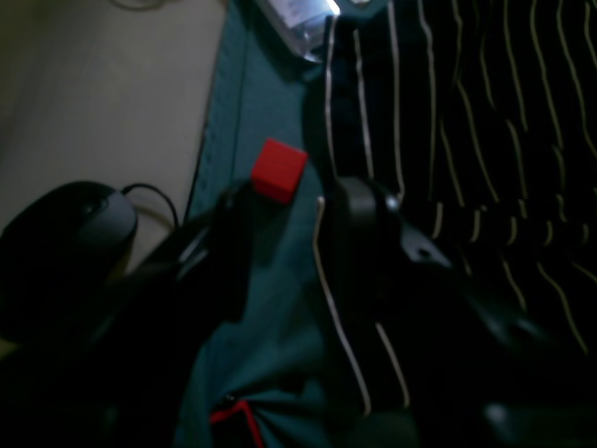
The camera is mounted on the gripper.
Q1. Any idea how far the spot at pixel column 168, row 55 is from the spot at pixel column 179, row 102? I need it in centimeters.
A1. ~4.2 cm.

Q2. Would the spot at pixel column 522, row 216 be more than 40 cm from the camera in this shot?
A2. No.

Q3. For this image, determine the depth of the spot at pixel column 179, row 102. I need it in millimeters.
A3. ~256 mm.

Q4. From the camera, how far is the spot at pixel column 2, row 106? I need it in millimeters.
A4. ~247 mm.

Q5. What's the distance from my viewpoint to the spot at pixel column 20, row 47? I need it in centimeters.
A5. ~25.9 cm.

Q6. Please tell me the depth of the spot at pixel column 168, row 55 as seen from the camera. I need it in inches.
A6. ~10.4 in.

